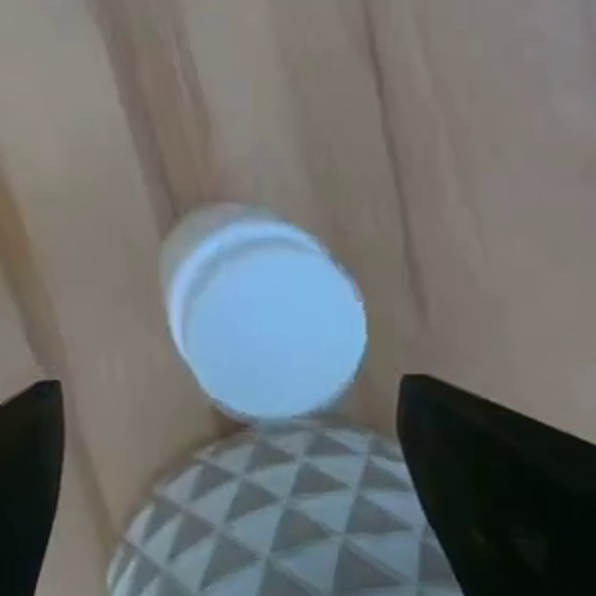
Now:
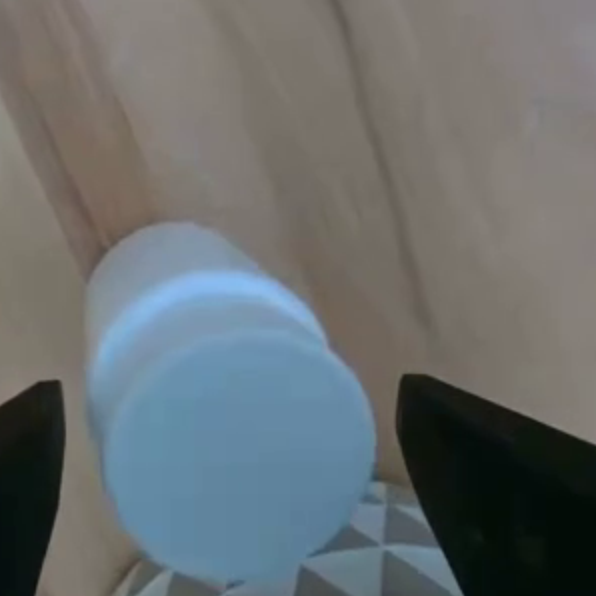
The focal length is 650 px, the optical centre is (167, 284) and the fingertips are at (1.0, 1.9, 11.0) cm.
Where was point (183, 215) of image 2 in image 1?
[241, 197]
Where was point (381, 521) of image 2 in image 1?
[359, 472]
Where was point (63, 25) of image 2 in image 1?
[172, 49]
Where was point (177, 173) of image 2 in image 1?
[240, 162]
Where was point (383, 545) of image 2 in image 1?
[357, 491]
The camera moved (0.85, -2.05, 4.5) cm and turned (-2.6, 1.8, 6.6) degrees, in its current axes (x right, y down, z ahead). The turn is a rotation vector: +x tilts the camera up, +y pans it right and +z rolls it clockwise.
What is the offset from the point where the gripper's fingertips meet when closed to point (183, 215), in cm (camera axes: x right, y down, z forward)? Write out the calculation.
In image 1: (241, 197)
Lens distortion: small
With the camera's turn undone = (241, 197) rotated by (2.6, -1.8, -6.6) degrees = (209, 160)
Shift in y = 160 - 215 = -55 px
Pixels from centre = 160 - 284 = -124 px
Depth = (focal length * move down - pixels from centre * move ahead) / shift = (650 * (-2.05) - (-124) * 4.5) / (-55) = (-1332.5 - (-558)) / (-55) = -774.5 / (-55) = 14.1 cm
Right of the camera = (x - centre x) * depth / focal length = (183 - 167) * 14.1 / 650 = 0.3 cm
Down from the camera = (y - centre y) * depth / focal length = (215 - 284) * 14.1 / 650 = -1.5 cm
From the fingertips = (right, down, depth) - fingertips = (0.3, -1.5, 14.1) - (1.0, 1.9, 11.0) = (-0.7, -3.4, 3.1) cm
Between the fingers? no
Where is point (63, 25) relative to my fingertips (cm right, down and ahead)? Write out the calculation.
In image 1: (172, 49)
Lens distortion: small
With the camera's turn undone = (172, 49) rotated by (2.6, -1.8, -6.6) degrees = (122, 17)
Shift in x = 122 - 63 = 59 px
Pixels from centre = 122 - 167 = -45 px
Depth = (focal length * move right - pixels from centre * move ahead) / shift = (650 * 0.85 - (-45) * 4.5) / 59 = (552.5 - (-202.5)) / 59 = 755 / 59 = 12.8 cm
Right of the camera = (x - centre x) * depth / focal length = (63 - 167) * 12.8 / 650 = -2.0 cm
Down from the camera = (y - centre y) * depth / focal length = (25 - 284) * 12.8 / 650 = -5.1 cm
From the fingertips = (right, down, depth) - fingertips = (-2.0, -5.1, 12.8) - (1.0, 1.9, 11.0) = (-3.0, -7.0, 1.8) cm
Between the fingers? no
